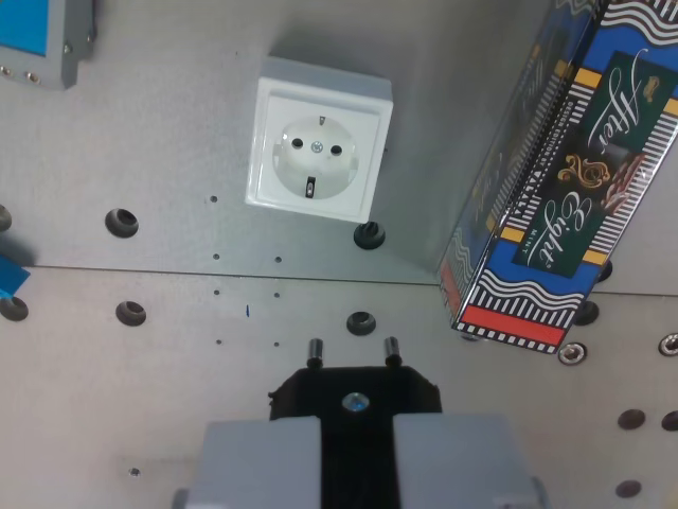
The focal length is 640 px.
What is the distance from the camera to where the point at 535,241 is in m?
0.303

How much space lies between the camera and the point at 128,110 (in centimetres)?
33.6

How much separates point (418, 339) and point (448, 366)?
0.094 ft

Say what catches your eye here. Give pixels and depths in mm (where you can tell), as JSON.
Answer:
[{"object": "black plastic plug", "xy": [355, 392]}, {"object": "grey metal bench", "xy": [159, 403], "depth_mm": 424}]

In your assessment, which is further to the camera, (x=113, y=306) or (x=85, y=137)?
(x=113, y=306)

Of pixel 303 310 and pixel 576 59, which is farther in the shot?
pixel 303 310

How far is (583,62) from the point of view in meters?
0.267

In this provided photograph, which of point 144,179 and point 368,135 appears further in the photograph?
point 144,179

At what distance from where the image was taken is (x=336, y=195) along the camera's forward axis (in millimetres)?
303

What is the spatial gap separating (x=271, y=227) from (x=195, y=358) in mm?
104

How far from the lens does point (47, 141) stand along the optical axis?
344mm

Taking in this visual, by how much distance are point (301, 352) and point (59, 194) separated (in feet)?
0.544

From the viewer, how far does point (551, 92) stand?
279 millimetres

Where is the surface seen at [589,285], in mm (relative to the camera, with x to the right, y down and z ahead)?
(121, 12, 315)

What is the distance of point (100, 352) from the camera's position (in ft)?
1.333

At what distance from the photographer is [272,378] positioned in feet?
1.361

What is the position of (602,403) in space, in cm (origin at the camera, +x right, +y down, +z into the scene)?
(17.2, 9.3, 42.7)

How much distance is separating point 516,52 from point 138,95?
0.190 m
